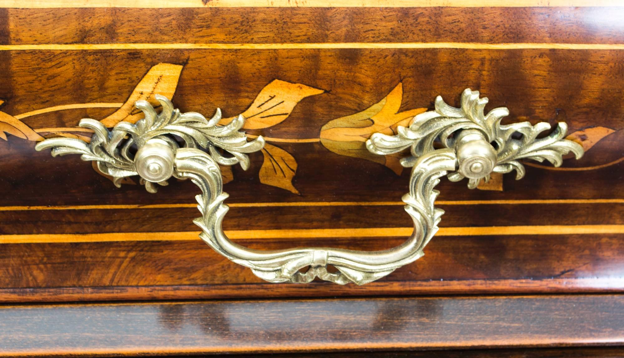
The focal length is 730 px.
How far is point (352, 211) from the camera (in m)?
0.238
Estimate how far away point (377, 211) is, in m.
0.239
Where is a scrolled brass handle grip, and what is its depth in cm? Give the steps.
Pixel: (428, 164)
Endpoints: (39, 149), (582, 153)
Span in pixels = √((582 − 39)² + (153 − 149)²) = 543 px
Real span ≈ 16.0 cm
Distance from the camera = focal length × real span / span in pixels = 730 × 16.0 / 543 = 21.5 cm
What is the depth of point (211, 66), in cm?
20.4
